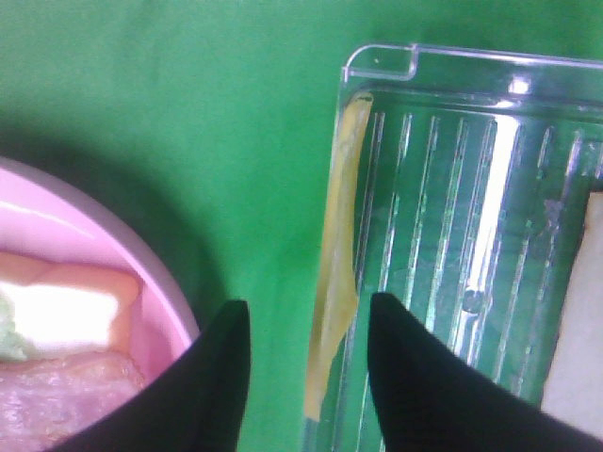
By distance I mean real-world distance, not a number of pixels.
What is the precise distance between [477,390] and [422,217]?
130 millimetres

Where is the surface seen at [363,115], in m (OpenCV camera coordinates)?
(0.022, -0.033, 0.166)

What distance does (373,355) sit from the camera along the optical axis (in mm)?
112

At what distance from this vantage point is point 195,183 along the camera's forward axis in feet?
0.67

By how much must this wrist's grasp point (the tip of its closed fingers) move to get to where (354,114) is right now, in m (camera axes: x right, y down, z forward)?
(0.017, -0.061, 0.028)

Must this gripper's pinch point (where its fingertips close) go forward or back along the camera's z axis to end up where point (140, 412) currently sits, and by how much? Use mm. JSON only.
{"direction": "back", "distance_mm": 50}

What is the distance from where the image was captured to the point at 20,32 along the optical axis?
0.635 feet

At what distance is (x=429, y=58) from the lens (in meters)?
0.15

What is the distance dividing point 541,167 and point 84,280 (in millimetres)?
191

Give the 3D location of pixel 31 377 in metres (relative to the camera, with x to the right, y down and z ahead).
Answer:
(-0.107, 0.067, 0.189)

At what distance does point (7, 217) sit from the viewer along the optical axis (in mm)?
209

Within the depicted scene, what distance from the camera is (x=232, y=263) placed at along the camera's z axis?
21.2cm

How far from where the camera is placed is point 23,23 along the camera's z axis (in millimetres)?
192

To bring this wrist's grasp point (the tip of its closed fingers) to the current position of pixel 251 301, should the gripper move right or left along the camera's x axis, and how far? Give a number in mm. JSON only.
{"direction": "left", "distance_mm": 23}

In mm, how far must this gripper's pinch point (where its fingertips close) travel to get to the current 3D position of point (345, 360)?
108

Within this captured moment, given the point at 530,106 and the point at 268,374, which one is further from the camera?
the point at 268,374

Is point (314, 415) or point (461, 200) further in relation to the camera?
point (461, 200)

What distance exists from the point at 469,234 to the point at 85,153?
168mm

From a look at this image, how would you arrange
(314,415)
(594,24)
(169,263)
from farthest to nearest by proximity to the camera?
(169,263)
(594,24)
(314,415)

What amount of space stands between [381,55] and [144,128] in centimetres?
10.5

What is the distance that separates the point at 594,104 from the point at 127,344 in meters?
0.20

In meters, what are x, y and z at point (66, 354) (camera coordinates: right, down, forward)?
(-0.096, 0.059, 0.193)

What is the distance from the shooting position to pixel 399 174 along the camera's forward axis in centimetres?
19.7

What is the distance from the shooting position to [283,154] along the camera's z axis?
0.651 feet

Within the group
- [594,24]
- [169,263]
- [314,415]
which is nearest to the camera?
[314,415]

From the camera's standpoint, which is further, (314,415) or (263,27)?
(263,27)

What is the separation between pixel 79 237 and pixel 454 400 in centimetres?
18.2
